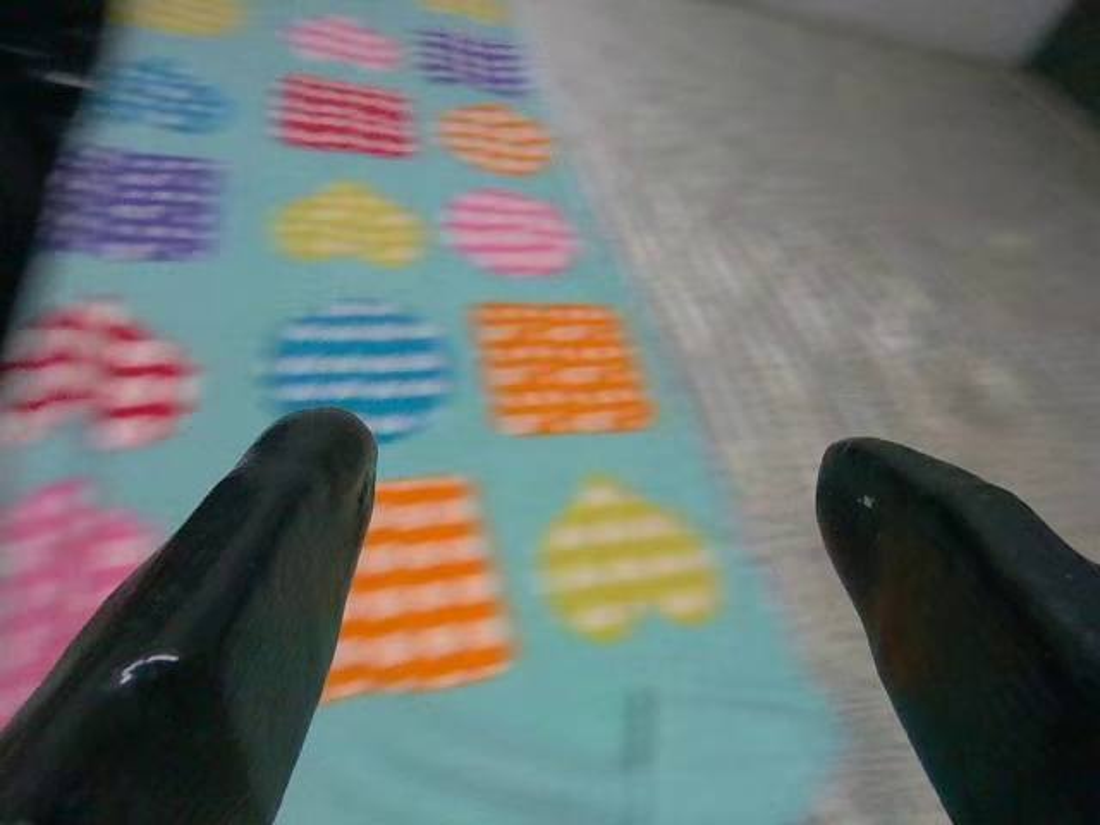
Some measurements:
Can you tell how far the orange square at pixel column 559, row 361 is from the camera? Round it.
24 inches
11 inches wide hole, the orange square at pixel column 559, row 361 pass or not
Answer yes or no.
yes
